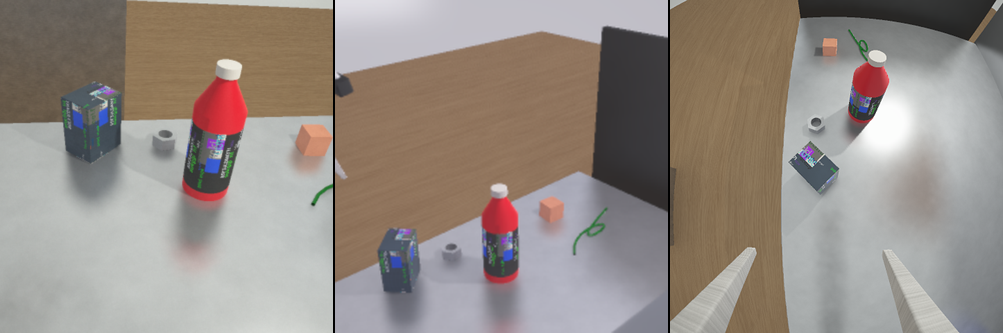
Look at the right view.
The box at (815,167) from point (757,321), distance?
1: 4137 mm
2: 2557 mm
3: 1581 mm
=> 3
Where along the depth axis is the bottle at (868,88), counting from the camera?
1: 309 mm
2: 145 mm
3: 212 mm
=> 1
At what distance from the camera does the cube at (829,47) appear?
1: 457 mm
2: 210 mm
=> 1
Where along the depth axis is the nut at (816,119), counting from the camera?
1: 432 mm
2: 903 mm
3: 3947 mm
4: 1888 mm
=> 1
